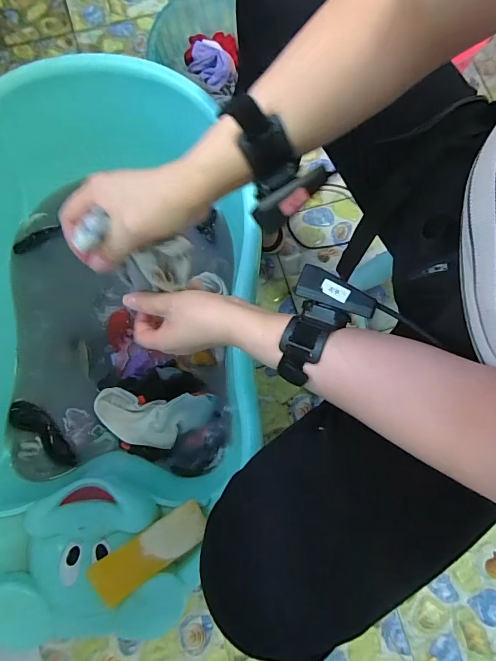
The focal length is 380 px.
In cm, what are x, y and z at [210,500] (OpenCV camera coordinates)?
(-5.2, 23.2, 51.2)

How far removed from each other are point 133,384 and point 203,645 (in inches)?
17.94

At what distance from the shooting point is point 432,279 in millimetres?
332

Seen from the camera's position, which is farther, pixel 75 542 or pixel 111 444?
pixel 111 444

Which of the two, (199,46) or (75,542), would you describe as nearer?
(75,542)

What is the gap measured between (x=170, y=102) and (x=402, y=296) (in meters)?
0.479

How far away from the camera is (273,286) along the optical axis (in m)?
0.774

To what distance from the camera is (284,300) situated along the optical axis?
29.86 inches

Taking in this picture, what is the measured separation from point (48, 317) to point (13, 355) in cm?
8.6

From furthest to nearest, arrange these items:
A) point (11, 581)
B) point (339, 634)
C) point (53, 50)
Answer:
point (53, 50) > point (11, 581) > point (339, 634)

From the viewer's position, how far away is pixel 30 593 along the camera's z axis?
47.2cm

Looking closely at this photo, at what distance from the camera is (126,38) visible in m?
0.871

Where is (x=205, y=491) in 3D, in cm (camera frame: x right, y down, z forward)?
(-6.0, 22.8, 52.9)

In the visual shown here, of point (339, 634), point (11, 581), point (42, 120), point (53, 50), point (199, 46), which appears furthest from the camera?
point (53, 50)

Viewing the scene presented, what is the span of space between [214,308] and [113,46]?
0.872 metres

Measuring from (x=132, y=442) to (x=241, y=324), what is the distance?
1.218ft

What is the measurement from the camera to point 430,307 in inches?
13.18

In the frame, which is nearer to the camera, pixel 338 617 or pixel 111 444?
pixel 338 617

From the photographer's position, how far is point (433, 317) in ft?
1.086

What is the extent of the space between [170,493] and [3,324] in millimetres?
408

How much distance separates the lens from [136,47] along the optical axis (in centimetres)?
86.4

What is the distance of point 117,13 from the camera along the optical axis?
2.863 ft

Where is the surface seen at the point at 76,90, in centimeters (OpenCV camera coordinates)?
(-26.1, -36.4, 56.9)
